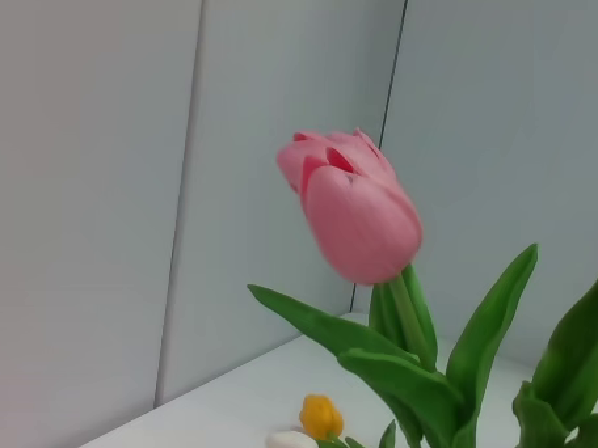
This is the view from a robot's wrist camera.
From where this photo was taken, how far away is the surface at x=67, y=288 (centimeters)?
About 62.3 cm
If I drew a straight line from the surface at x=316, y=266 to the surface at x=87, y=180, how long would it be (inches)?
About 18.8 in
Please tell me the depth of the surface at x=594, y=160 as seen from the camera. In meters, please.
About 1.013 m
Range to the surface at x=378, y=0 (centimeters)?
About 102.2 cm
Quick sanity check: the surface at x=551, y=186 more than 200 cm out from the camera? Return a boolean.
False
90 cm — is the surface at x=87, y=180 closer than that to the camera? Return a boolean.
True
